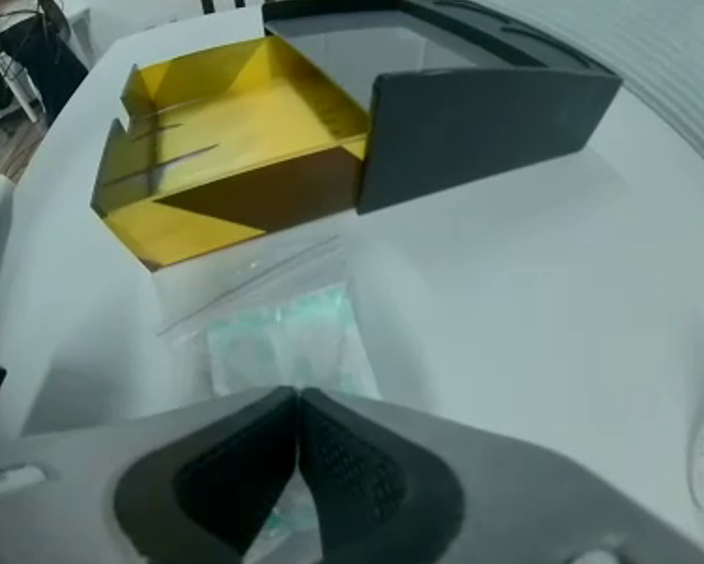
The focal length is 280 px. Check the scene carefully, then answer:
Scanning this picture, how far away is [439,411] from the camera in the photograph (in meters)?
0.117

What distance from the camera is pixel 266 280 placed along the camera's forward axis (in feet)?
0.442

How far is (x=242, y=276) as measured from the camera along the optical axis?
0.440 feet

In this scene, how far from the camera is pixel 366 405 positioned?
0.095 meters

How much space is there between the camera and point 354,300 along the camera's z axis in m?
0.135

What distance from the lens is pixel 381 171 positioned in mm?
136

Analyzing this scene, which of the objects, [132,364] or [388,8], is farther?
[388,8]

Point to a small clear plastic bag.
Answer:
(281, 338)

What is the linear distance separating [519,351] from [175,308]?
0.169 metres

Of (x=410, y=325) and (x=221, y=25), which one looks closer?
(x=410, y=325)

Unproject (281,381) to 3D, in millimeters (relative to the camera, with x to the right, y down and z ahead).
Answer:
(-30, 45, 123)

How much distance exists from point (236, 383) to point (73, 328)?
97 millimetres

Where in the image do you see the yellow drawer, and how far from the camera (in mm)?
(233,137), 177 mm

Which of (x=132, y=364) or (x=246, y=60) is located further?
(x=246, y=60)

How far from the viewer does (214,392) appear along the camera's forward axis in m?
0.111

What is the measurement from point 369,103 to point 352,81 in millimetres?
26

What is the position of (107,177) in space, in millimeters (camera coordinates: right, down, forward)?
(-108, -45, 92)

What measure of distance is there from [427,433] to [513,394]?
71 millimetres

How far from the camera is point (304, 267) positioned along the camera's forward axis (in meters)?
0.140
